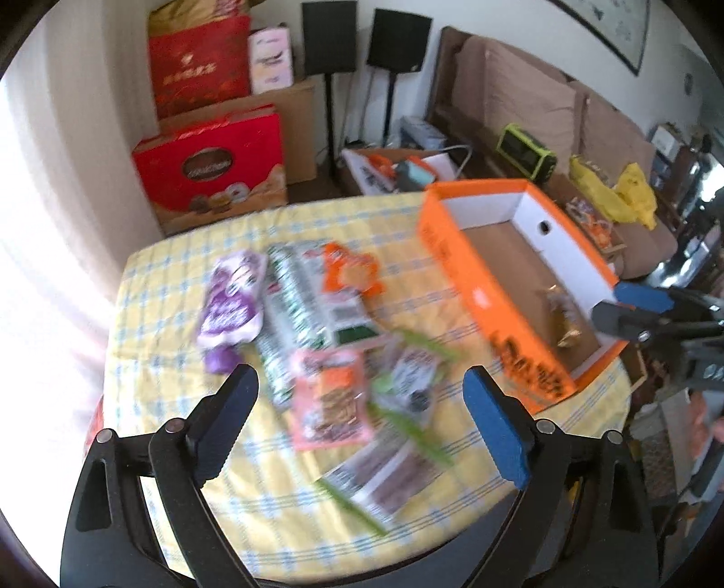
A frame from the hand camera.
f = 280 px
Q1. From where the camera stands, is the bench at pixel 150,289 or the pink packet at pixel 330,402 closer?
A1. pink packet

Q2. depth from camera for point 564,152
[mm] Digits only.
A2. 790

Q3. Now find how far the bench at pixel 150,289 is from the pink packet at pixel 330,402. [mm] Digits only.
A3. 253

